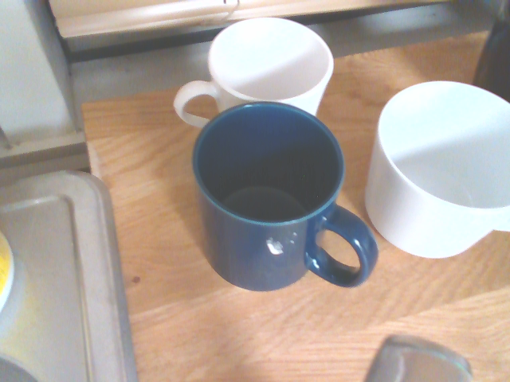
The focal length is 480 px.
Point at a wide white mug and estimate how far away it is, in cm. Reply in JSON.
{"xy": [443, 167], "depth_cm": 35.5}
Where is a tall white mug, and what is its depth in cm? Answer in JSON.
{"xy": [268, 60], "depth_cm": 34.8}
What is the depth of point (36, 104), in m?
0.435
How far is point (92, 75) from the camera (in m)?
0.518
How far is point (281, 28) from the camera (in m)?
0.332
